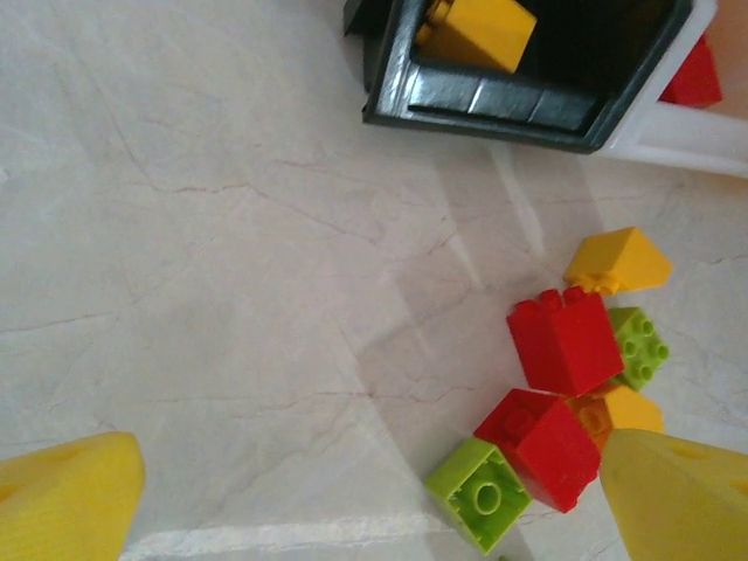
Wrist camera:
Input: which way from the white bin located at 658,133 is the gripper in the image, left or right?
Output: left
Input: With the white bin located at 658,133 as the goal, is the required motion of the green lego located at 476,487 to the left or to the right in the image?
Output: right
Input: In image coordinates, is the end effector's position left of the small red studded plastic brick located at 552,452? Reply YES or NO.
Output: YES
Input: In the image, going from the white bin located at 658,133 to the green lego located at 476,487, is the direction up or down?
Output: down
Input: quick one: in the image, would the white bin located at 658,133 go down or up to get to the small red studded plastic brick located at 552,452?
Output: down
